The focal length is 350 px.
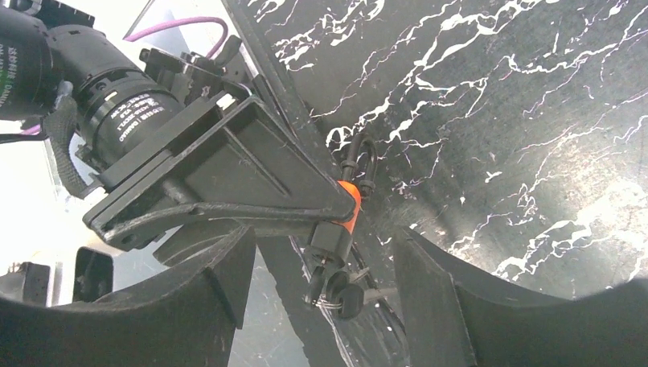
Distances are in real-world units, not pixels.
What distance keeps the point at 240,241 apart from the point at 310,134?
0.318 meters

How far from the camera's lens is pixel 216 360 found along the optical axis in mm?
97

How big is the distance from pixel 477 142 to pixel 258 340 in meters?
0.362

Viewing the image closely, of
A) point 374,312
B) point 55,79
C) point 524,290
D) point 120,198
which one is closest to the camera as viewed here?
point 524,290

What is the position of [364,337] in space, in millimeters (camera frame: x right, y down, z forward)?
(45, 171, 384)

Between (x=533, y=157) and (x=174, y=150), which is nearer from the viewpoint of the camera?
(x=174, y=150)

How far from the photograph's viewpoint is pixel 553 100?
301 millimetres

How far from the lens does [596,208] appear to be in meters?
0.281

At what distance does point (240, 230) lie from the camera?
5.25 inches

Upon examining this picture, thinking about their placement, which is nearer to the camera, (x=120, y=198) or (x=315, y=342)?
(x=120, y=198)

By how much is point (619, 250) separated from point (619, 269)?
0.048 feet

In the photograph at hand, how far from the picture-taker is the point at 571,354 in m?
0.045

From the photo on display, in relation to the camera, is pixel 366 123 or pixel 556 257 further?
pixel 366 123

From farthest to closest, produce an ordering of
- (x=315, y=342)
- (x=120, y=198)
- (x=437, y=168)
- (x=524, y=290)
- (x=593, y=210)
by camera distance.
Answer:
1. (x=315, y=342)
2. (x=437, y=168)
3. (x=593, y=210)
4. (x=120, y=198)
5. (x=524, y=290)

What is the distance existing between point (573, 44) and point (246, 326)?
480mm

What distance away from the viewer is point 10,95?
6.44 inches

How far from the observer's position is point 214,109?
0.620ft

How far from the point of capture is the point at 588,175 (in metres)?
0.286

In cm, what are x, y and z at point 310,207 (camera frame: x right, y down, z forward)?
(-0.7, 1.2, 18.2)

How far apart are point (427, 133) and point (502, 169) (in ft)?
0.262

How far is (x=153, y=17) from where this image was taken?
2.018 feet

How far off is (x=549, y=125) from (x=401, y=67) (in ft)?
0.509

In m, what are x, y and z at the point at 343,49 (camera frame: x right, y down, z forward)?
(0.023, -0.158, 0.413)
